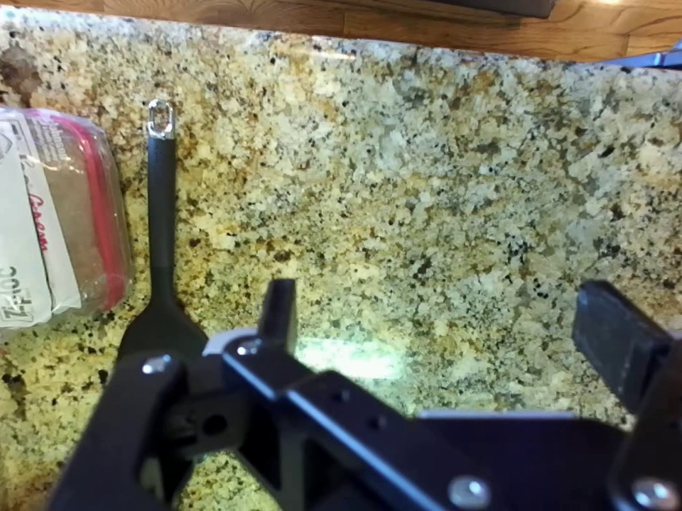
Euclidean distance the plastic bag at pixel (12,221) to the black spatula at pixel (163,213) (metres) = 0.109
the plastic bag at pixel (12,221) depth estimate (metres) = 0.380
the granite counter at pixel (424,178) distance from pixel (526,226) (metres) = 0.099
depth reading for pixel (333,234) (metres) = 0.459
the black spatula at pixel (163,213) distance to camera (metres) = 0.443
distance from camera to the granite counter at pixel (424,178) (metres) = 0.442
